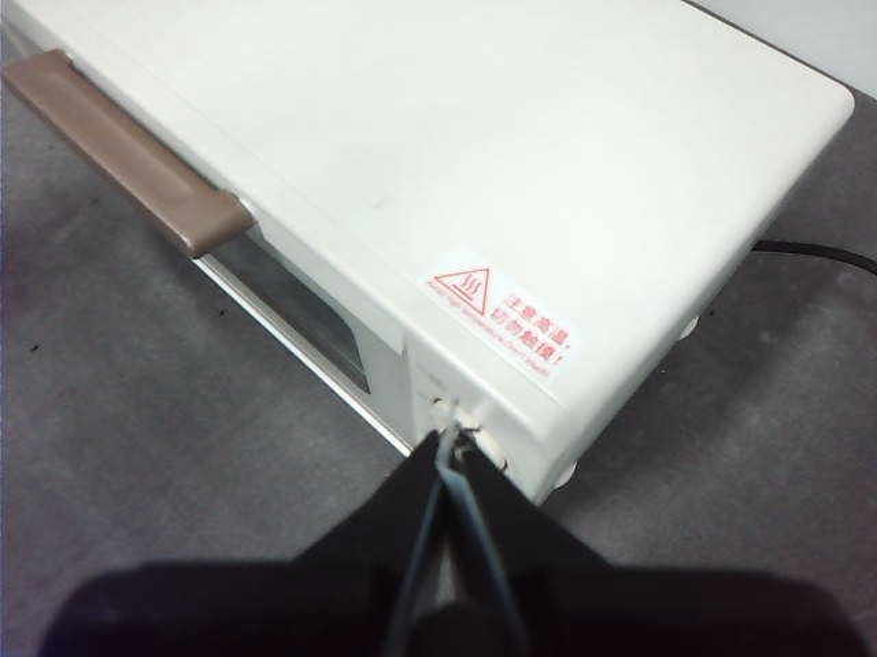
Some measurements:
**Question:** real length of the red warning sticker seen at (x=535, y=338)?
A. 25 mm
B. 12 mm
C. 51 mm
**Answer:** C. 51 mm

